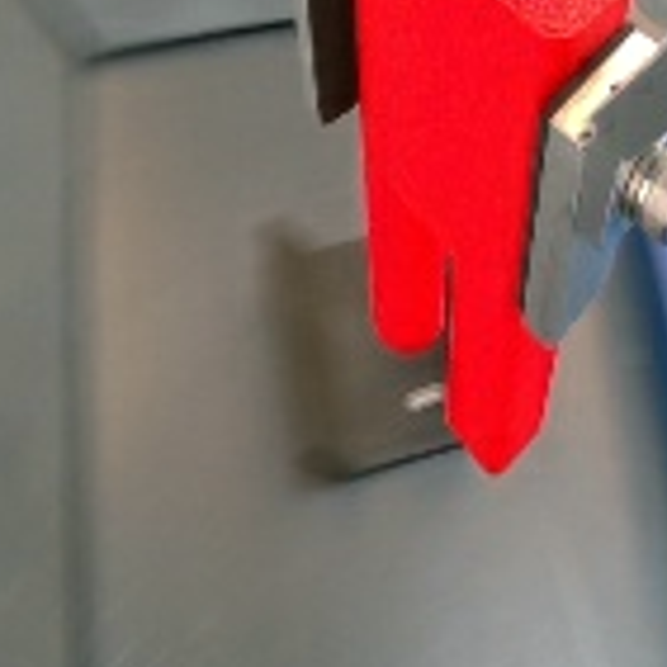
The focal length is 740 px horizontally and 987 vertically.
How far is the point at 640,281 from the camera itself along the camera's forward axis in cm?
43.9

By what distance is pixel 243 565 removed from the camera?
15.53 inches

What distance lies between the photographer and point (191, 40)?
22.50 inches

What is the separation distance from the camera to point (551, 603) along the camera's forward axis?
0.37 m

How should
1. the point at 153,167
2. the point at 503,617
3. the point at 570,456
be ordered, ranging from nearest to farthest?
the point at 503,617
the point at 570,456
the point at 153,167

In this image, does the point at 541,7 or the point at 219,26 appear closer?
the point at 541,7

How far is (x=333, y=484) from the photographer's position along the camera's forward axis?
1.344 feet

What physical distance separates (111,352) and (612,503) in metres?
0.30

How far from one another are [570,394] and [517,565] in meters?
0.09

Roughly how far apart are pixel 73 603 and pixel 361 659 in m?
0.15

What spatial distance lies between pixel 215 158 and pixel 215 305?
3.71 inches

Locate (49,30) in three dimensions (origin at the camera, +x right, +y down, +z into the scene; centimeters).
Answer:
(-20.4, -16.5, 55.5)

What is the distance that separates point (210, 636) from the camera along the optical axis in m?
0.38

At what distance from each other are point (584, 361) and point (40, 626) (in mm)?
311

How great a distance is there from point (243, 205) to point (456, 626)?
248mm

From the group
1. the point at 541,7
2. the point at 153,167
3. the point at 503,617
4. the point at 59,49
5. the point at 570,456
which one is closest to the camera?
the point at 541,7

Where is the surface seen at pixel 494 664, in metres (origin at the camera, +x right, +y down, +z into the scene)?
(0.080, 0.124, 0.362)

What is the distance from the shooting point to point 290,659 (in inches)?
14.65

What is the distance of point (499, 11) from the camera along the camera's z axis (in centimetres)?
10.7

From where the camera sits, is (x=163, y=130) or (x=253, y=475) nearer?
(x=253, y=475)

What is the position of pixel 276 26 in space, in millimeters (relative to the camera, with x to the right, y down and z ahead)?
(-43, -178, 573)

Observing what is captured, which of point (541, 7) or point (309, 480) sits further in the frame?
point (309, 480)

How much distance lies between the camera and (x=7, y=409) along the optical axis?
403 mm
